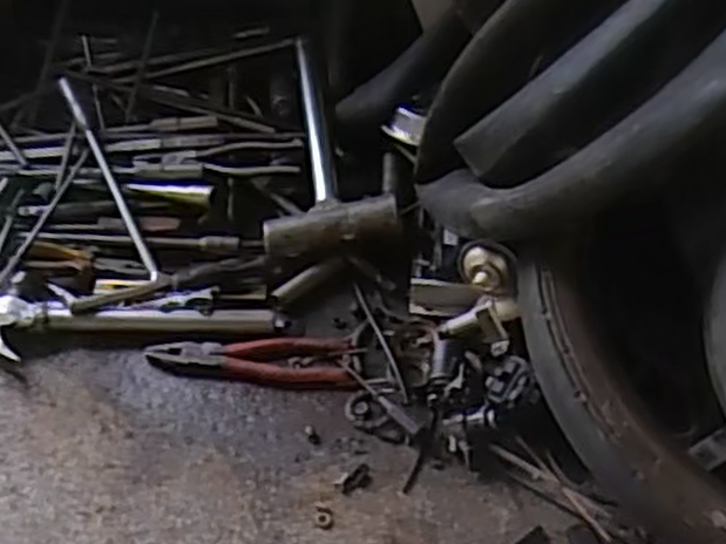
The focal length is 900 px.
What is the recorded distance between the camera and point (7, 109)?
3.678 feet

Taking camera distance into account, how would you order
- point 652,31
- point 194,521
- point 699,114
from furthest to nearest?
1. point 194,521
2. point 652,31
3. point 699,114

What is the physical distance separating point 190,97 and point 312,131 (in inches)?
7.38

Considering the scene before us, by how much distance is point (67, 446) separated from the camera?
812 millimetres

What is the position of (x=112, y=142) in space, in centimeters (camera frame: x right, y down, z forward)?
(-29.9, -15.5, 106.2)

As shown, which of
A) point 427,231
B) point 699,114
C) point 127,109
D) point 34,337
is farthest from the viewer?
point 127,109

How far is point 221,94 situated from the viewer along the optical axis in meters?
1.143

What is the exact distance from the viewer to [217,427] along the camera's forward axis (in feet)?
2.722

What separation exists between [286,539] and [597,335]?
0.309 meters

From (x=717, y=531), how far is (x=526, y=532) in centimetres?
15.2

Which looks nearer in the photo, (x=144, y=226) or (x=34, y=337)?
(x=34, y=337)

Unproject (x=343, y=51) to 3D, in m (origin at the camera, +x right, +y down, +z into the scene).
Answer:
(-0.025, -0.273, 1.111)

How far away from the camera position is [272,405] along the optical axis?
0.853 m

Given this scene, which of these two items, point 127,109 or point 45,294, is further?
point 127,109

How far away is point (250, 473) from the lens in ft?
2.615

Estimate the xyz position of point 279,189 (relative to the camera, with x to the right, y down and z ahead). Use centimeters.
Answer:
(-9.7, -9.7, 104.8)

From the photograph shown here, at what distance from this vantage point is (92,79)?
112.2cm

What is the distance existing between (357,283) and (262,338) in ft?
0.410

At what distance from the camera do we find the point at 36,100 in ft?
3.696

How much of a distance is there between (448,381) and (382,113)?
0.368 m

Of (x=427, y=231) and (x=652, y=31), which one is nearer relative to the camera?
(x=652, y=31)

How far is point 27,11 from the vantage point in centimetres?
113.4

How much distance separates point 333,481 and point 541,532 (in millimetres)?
182
